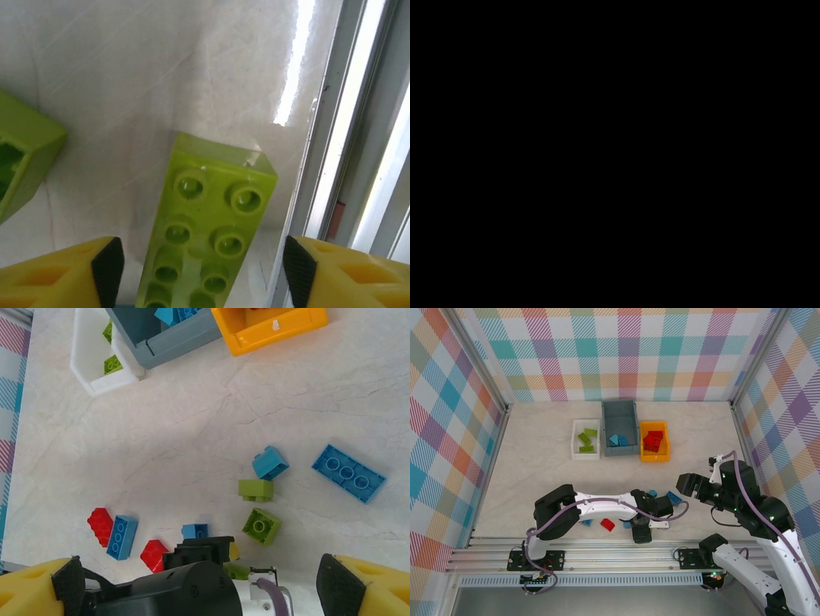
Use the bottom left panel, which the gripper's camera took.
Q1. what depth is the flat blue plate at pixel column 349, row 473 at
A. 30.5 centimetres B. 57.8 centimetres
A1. A.

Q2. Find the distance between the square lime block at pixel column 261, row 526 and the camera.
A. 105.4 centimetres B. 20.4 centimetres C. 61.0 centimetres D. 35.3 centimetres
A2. D.

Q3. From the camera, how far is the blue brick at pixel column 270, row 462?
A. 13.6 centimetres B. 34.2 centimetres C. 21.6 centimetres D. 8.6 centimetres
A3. B.

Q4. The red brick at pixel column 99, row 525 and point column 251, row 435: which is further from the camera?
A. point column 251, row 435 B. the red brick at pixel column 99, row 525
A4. B.

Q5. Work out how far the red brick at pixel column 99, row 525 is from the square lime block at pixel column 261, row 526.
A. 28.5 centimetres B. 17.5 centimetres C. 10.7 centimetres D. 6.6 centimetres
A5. A.

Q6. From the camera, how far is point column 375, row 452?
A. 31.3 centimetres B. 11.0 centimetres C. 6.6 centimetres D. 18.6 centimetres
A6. A.

